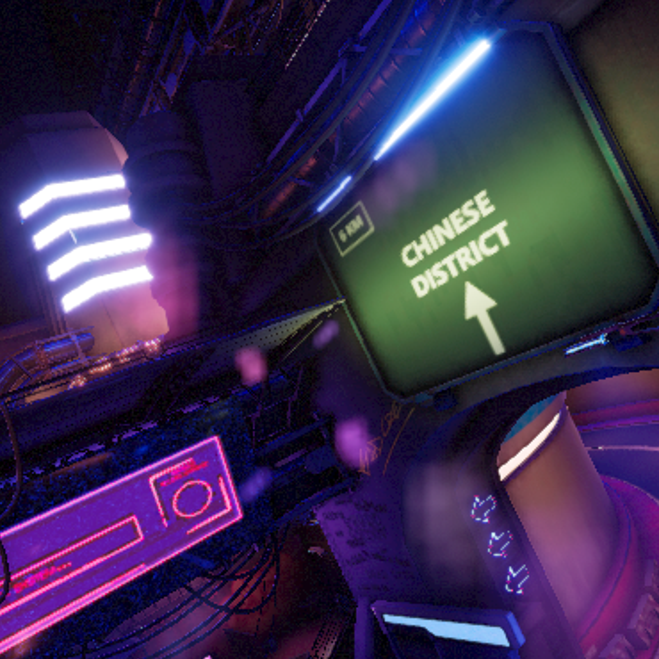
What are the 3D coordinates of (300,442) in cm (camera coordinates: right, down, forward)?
(-102, 386, 1870)

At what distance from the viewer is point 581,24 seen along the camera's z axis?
10.9 m

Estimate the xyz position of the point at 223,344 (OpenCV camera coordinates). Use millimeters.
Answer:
(-2297, 385, 12142)

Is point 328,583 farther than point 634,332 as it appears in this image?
Yes

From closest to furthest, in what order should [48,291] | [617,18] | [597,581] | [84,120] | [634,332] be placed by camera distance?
[634,332], [617,18], [597,581], [48,291], [84,120]

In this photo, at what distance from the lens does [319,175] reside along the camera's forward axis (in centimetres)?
1752

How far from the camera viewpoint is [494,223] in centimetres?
1229

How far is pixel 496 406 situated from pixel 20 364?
3234cm

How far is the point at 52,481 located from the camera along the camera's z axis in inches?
500

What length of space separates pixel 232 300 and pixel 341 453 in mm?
6634

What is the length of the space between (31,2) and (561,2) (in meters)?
69.2

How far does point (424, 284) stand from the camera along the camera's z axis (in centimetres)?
1403

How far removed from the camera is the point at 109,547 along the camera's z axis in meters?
13.4

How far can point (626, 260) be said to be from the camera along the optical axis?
1059 cm

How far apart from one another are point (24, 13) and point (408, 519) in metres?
68.5

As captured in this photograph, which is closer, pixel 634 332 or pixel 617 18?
pixel 634 332

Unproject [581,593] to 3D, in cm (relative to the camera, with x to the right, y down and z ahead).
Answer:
(1038, 1103, 2303)

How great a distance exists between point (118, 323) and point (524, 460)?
29.1 m

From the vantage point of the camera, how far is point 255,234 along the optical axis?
19.6m

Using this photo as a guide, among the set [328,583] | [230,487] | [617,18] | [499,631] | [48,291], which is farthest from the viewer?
[48,291]

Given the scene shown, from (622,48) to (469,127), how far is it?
276 centimetres

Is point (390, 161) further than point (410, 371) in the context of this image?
No

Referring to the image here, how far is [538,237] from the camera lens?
11.7m
